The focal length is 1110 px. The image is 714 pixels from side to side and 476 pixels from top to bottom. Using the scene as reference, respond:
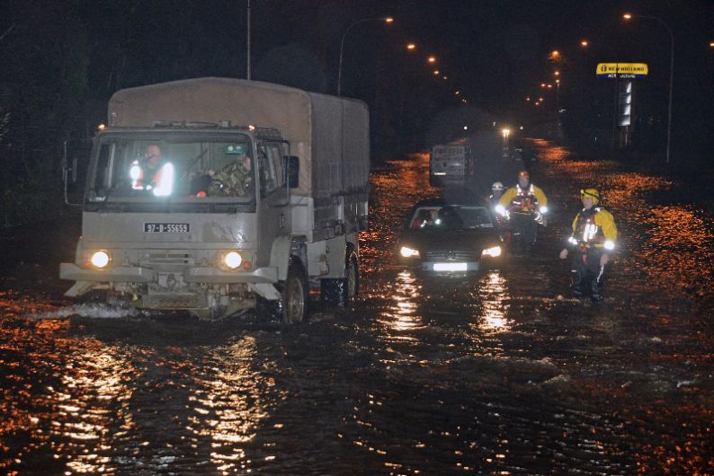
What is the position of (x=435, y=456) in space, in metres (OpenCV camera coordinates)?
(0.52, 1.46, 7.37)

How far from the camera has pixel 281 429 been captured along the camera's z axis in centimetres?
802

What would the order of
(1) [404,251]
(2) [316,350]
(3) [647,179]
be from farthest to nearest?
1. (3) [647,179]
2. (1) [404,251]
3. (2) [316,350]

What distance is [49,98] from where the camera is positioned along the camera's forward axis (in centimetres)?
2733

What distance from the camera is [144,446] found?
7.50m

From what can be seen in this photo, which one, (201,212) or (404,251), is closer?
(201,212)

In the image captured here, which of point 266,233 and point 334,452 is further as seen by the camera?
point 266,233

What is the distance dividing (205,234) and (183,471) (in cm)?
536

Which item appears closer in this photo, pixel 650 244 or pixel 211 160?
pixel 211 160

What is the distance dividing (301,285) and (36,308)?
3.64 meters

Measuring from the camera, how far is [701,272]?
64.7 feet

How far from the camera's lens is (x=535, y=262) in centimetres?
2122

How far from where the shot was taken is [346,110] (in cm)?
1562

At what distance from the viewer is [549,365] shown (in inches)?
428

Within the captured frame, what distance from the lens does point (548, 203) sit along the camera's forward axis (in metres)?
39.4

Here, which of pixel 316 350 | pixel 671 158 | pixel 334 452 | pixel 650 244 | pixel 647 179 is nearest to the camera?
pixel 334 452

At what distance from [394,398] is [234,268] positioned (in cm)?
340

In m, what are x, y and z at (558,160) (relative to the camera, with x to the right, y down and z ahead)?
(14.06, -5.42, 77.06)

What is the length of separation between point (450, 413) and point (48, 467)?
10.4 ft

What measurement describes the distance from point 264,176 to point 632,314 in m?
5.56

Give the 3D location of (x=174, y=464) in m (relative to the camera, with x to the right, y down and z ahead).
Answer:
(-1.16, 1.45, 7.05)

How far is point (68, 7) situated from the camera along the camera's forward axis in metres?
29.3

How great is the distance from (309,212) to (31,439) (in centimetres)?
624
